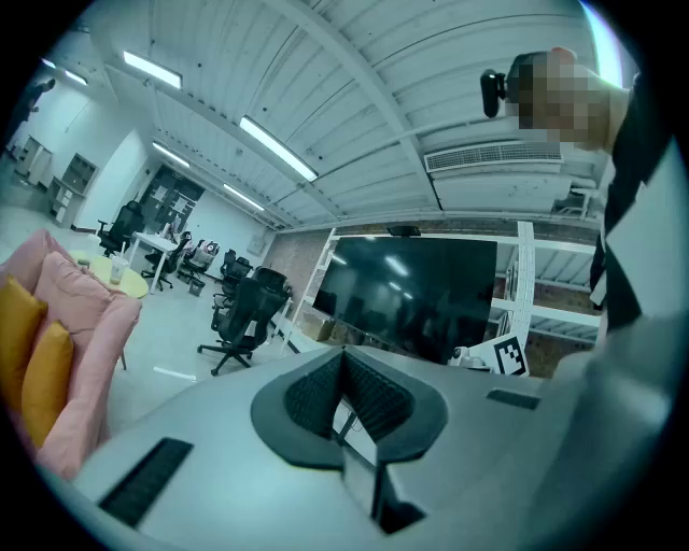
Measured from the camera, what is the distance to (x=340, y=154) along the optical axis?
1939 millimetres

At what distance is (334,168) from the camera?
2200 millimetres

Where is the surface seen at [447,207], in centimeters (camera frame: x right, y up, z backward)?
(125.3, 77.6, -166.6)

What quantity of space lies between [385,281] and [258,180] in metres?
3.888

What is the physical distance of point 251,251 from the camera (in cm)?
495.2

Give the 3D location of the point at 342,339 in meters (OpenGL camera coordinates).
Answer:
(0.006, -0.915, -2.090)

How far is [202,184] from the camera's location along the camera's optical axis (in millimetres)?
3644

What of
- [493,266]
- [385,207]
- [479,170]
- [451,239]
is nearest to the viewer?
[493,266]

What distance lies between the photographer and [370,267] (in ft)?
3.808

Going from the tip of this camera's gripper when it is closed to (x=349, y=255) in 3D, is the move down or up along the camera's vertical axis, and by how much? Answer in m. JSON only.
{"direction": "up", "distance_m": 0.190}

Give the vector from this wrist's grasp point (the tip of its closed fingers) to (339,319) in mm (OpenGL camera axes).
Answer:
(-29, -293, -1050)

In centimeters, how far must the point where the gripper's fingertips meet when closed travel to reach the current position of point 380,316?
91.5

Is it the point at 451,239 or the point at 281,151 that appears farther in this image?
the point at 281,151

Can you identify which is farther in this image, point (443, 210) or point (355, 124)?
point (443, 210)

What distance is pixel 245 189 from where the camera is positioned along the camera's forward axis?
369.4 centimetres

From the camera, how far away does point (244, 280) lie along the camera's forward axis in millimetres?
1236

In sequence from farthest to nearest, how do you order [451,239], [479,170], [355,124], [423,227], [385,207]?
[385,207], [423,227], [355,124], [479,170], [451,239]

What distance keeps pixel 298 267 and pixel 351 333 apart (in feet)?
7.284

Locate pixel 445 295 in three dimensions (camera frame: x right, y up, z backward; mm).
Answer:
(547, -126, -776)

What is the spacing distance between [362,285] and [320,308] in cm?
42.2

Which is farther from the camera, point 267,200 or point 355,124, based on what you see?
point 267,200

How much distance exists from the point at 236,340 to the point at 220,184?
15.294ft

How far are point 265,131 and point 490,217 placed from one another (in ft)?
8.945

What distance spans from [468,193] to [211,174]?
5.664 meters

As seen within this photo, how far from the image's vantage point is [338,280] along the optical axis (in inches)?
51.70

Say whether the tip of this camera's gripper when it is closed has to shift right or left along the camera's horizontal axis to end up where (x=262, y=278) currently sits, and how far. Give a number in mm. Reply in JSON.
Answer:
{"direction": "left", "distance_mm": 715}

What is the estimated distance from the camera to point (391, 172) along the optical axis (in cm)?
193.9
